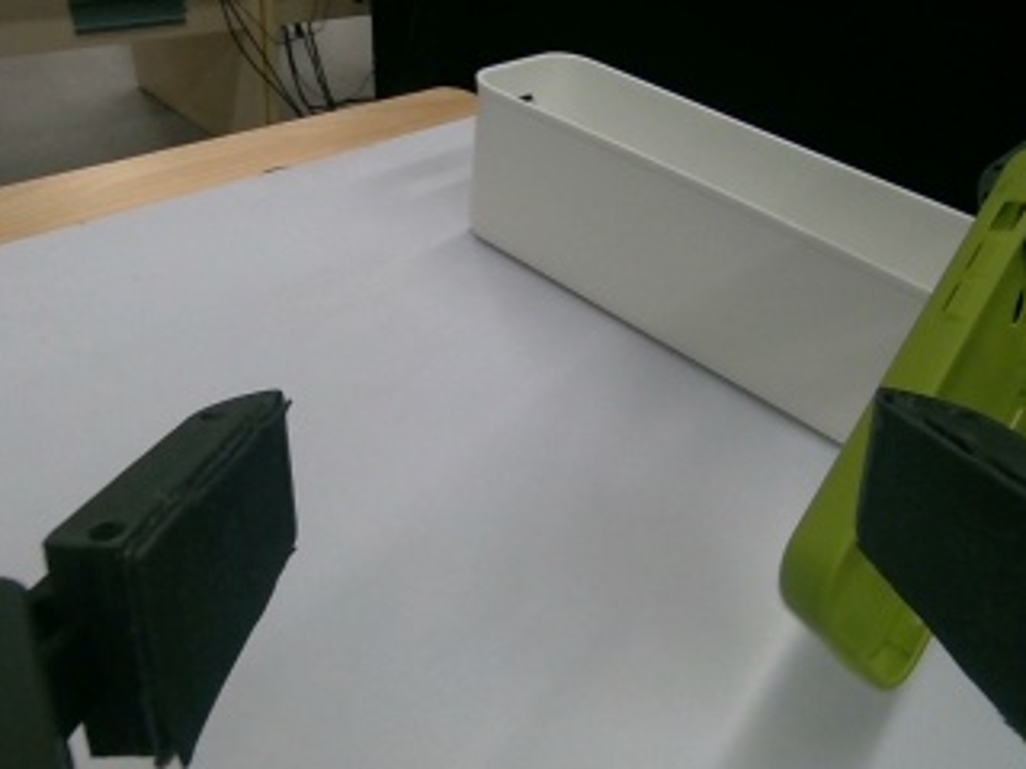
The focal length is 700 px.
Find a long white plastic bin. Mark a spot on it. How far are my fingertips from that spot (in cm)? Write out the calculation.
Where the fingertips would meet: pixel (563, 430), depth ≈ 11.4 cm
Long white plastic bin: pixel (690, 241), depth ≈ 33.3 cm
Forward = object depth − fingertip depth = 33.3 − 11.4 = 21.9 cm
Right of the fingertips ≈ 8.0 cm
Down from the fingertips ≈ -7.6 cm
Straight-line distance = √(forward² + right² + down²) = √(21.9² + 8.0² + (-7.6)²) = 24.5 cm
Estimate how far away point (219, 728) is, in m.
0.204
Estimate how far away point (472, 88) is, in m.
1.305
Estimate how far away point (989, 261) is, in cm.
18.6
